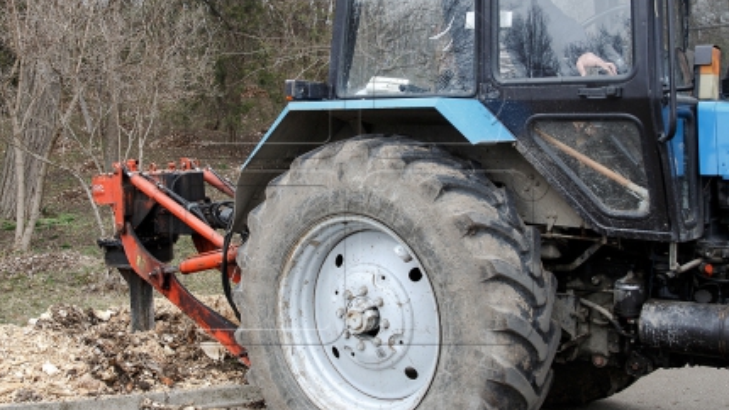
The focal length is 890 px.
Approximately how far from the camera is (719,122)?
3775 millimetres

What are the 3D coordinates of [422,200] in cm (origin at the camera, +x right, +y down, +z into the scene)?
(25, -2, 384)

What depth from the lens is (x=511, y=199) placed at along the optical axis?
407cm

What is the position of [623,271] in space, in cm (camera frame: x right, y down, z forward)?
(119, 31, 412)

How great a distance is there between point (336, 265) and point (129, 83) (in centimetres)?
640

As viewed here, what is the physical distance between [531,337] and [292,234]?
4.12 feet

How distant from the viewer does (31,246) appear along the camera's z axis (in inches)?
424

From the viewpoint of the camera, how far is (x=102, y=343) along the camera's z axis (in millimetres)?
5569

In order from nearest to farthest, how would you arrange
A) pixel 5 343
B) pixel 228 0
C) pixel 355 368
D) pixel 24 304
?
1. pixel 355 368
2. pixel 5 343
3. pixel 24 304
4. pixel 228 0

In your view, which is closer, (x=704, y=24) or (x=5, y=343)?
(x=704, y=24)

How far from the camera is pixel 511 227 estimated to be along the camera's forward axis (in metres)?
3.74

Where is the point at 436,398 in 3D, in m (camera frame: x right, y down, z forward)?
(0.31, 0.82, 3.83)

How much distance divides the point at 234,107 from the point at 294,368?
1102 cm

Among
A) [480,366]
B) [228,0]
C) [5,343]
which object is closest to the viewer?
[480,366]

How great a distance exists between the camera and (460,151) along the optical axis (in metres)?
4.22

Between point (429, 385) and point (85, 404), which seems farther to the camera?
point (85, 404)

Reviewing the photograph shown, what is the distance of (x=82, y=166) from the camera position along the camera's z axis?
12.8m

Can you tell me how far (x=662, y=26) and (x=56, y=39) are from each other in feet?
23.1

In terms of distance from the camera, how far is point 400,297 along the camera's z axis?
413 cm

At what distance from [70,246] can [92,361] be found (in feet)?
19.3

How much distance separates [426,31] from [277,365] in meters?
1.77

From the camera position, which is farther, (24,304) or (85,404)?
(24,304)

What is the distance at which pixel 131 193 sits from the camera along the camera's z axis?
562 cm
